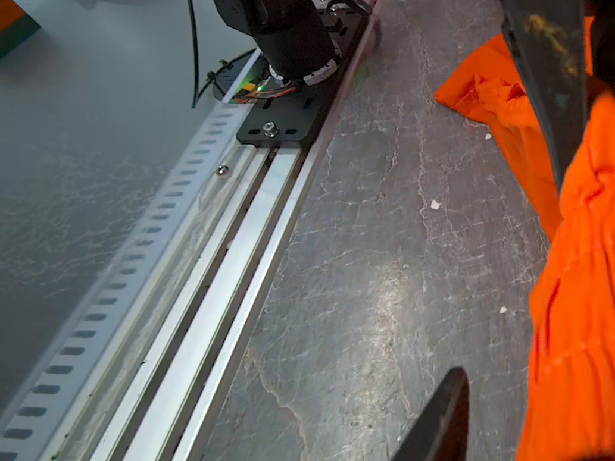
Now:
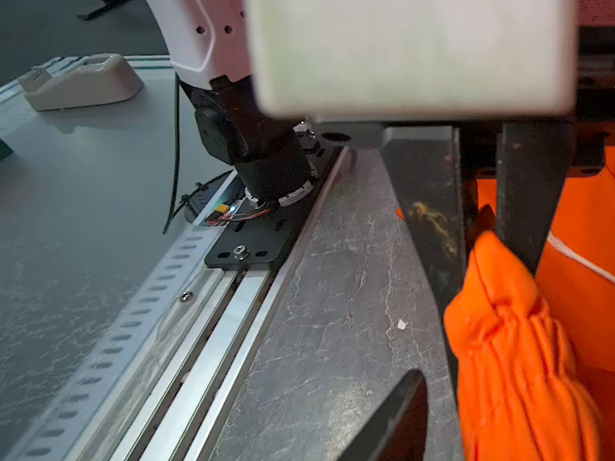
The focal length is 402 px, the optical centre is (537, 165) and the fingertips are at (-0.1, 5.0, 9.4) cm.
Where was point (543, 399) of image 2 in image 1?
out of view
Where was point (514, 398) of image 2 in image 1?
[599, 252]
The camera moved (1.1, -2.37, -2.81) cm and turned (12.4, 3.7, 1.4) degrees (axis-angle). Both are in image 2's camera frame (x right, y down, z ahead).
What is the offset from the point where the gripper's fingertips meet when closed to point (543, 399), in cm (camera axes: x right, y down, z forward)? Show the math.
In image 1: out of view, so can't triangulate
Depth: about 8.7 cm
Right of the camera: about 0.1 cm
Down from the camera: about 4.7 cm
From the fingertips = (right, down, depth) - fingertips = (0.1, 4.7, 8.7) - (-0.1, 5.0, 9.4) = (0.2, -0.3, -0.7) cm
Would closing now pinch that exact spot? yes
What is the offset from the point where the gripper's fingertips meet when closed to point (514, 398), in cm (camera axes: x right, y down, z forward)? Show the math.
In image 1: (599, 252)
Lens distortion: small, but non-square pixels can throw off triangulation
Depth: about 8.9 cm
Right of the camera: about -0.5 cm
Down from the camera: about 4.8 cm
From the fingertips = (right, down, depth) - fingertips = (-0.5, 4.8, 8.9) - (-0.1, 5.0, 9.4) = (-0.4, -0.2, -0.5) cm
Would closing now pinch that exact spot? yes
